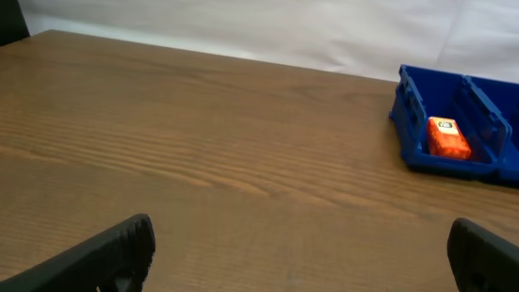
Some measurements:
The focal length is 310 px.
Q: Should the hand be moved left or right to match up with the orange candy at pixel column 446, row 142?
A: Right
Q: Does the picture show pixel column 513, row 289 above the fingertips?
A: No
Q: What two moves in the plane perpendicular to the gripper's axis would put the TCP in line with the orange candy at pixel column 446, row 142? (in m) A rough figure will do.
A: 0.17 meters to the right / 0.11 meters down
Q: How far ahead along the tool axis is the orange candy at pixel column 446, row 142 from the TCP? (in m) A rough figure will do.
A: 0.26 meters
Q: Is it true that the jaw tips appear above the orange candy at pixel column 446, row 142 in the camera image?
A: No
